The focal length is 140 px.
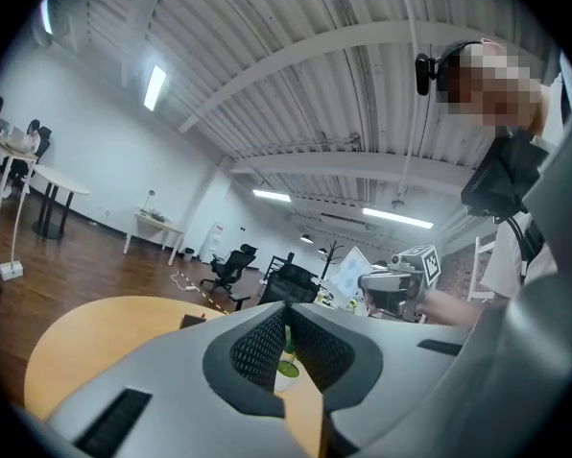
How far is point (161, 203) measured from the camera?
277.6cm

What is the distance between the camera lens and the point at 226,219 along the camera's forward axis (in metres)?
4.398

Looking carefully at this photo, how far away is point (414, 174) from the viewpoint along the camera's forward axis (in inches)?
56.66

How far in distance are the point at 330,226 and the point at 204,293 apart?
14.457 feet

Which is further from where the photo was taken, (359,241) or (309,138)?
(359,241)

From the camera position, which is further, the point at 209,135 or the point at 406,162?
the point at 209,135

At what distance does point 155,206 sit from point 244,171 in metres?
2.334

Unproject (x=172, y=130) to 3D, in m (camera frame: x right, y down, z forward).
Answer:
(-2.633, -2.274, 2.416)

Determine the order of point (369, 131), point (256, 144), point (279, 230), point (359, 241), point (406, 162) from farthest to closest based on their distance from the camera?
point (279, 230)
point (359, 241)
point (256, 144)
point (369, 131)
point (406, 162)

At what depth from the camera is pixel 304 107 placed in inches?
62.21

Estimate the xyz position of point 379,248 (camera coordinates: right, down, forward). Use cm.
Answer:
(330.3, 69.0, 456.8)

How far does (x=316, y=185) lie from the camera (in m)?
3.593

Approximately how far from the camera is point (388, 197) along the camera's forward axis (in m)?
2.660

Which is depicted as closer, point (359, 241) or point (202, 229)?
point (202, 229)

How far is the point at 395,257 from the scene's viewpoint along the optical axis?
28.3 centimetres

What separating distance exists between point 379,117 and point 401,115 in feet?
0.862

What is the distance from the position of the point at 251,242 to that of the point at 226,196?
2.104 metres

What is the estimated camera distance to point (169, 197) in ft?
9.493

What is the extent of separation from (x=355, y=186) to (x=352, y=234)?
2449mm

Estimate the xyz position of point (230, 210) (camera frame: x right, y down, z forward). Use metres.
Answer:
(-1.768, -0.582, 4.450)

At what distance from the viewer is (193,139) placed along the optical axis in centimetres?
288.5

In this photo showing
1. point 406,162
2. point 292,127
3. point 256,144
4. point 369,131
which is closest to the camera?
point 406,162

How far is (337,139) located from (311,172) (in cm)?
70.9
